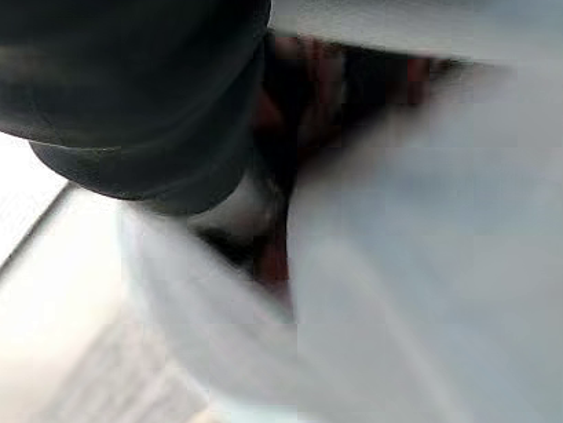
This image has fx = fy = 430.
The camera sees point 143,394 at a depth of 830mm.
Point 83,404 is at a depth of 946mm.
Seen from the camera, point 69,405 lies at a depth of 978mm.
The distance from the camera to point 106,84 is 56mm.
Seen from the camera, point 153,66 lies at a depth of 59mm.
Between point 83,404 and point 69,405, the distance is 59mm.
Looking through the camera, point 98,411 is about 896mm away.
